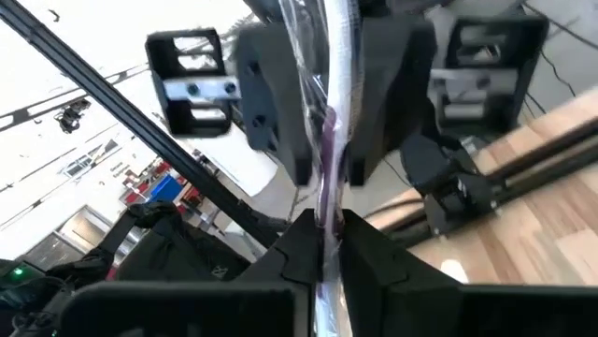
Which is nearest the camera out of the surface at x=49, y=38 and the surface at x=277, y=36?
surface at x=277, y=36

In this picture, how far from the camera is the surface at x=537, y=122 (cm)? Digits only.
59.5

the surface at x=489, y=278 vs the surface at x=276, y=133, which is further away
surface at x=489, y=278

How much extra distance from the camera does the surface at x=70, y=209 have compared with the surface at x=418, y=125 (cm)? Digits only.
396.8

